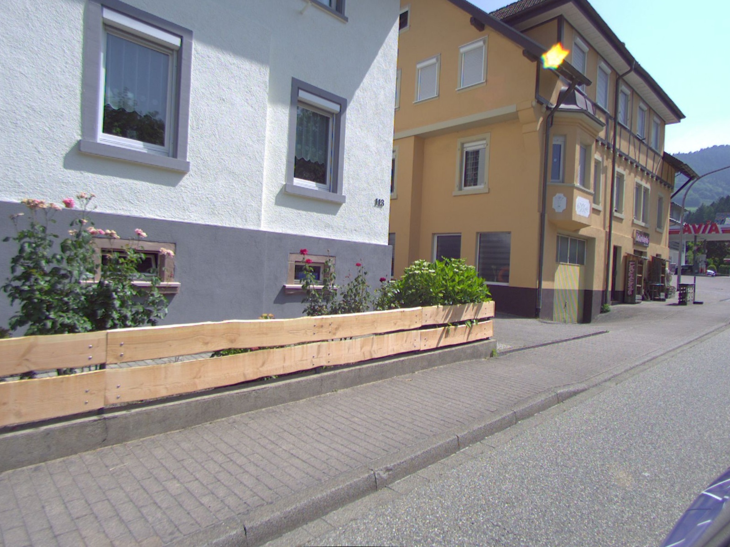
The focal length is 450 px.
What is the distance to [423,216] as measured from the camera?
1579 centimetres

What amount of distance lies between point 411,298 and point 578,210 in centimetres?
910

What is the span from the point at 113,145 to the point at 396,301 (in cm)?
397

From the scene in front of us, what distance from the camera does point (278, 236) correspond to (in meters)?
7.05

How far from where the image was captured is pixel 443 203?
50.1 feet

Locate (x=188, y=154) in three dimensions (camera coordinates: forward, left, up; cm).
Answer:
(586, 231, 151)

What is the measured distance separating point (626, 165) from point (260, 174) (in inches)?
655

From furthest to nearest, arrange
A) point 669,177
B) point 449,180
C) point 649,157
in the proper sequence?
point 669,177, point 649,157, point 449,180

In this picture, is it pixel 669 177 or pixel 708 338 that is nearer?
pixel 708 338

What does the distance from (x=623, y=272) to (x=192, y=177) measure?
1746cm

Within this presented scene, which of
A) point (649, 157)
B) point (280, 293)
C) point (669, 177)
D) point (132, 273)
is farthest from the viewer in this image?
point (669, 177)

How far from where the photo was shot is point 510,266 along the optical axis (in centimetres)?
1373

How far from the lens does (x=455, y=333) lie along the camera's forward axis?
645 cm

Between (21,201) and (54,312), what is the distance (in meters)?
1.78

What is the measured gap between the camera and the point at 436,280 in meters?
6.55

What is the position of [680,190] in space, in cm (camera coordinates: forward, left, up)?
(2319, -1583, 401)

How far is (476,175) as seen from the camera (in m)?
18.6

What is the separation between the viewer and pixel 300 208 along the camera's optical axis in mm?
7412

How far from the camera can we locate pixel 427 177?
15.7m

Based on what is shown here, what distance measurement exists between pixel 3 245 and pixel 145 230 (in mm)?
1409

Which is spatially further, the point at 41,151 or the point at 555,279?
the point at 555,279

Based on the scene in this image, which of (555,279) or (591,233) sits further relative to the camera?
(591,233)

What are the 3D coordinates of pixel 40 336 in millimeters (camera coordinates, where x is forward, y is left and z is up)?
(2962, 2162, -406)
